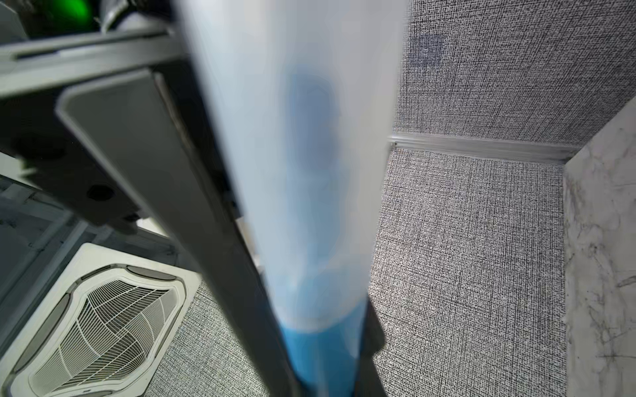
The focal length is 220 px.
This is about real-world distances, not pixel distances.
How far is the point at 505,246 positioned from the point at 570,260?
0.116 m

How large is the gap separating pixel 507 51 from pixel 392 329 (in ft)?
2.054

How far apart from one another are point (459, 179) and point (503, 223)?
155mm

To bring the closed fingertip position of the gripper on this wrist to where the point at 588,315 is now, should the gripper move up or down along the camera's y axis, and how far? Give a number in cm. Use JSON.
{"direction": "down", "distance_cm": 12.8}

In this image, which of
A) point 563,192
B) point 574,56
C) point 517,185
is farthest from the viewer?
point 517,185

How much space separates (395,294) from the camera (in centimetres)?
58.4

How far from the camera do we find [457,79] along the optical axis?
53.5 cm

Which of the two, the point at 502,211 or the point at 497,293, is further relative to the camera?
the point at 502,211

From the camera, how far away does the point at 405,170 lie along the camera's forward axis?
2.360ft

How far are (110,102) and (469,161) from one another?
78.7 cm

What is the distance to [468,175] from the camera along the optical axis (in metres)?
0.651

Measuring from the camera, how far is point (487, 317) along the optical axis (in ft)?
1.661

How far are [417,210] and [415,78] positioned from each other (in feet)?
1.097

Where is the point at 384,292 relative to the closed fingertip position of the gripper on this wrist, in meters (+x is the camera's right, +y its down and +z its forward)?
(0.158, 0.176, 0.498)

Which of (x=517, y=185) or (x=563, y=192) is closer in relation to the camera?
(x=563, y=192)

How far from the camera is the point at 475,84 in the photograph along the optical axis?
1.735 ft

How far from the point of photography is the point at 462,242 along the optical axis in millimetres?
586

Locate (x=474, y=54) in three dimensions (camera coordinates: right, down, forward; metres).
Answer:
(0.320, -0.298, 0.477)

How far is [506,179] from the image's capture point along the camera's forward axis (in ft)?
2.004

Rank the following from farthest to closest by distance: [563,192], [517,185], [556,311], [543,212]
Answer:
[517,185] → [543,212] → [563,192] → [556,311]

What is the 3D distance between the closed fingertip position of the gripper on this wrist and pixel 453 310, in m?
0.567

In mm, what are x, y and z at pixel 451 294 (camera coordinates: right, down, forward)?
(309, 213, 547)

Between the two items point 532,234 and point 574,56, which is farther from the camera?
point 532,234

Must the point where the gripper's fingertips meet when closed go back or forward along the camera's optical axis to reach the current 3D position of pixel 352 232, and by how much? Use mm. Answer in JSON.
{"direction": "back", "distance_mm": 54}

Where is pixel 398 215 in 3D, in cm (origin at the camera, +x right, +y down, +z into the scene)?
(21.9, 3.8, 66.6)

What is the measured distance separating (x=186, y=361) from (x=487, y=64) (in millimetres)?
1078

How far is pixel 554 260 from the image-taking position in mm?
499
